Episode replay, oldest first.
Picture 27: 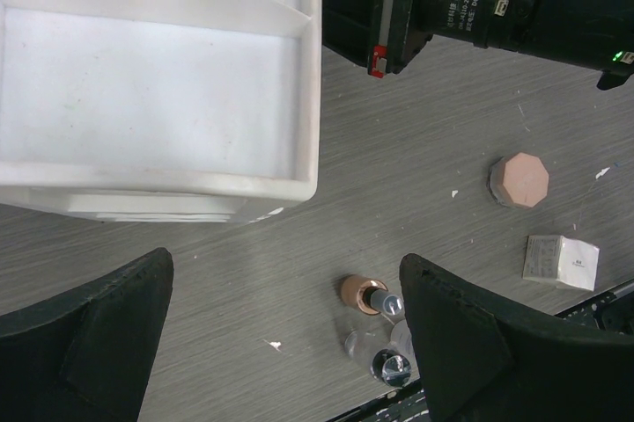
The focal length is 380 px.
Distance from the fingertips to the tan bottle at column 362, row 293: 25.1cm.
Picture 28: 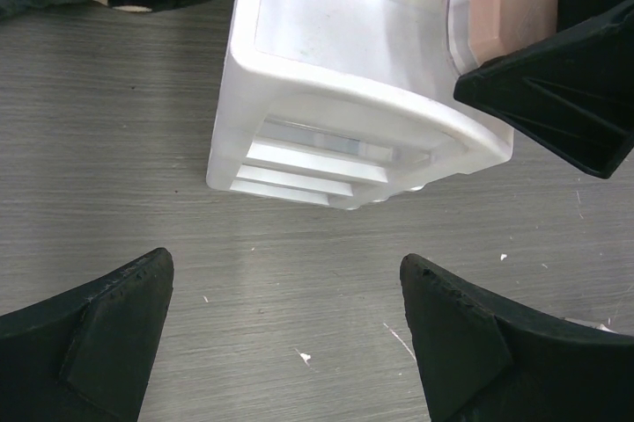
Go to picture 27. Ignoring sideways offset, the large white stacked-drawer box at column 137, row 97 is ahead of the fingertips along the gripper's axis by 9.4cm.
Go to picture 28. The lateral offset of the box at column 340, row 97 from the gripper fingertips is 2.4cm to the right.
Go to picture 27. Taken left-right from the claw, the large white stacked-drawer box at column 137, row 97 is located 7.8cm to the left.
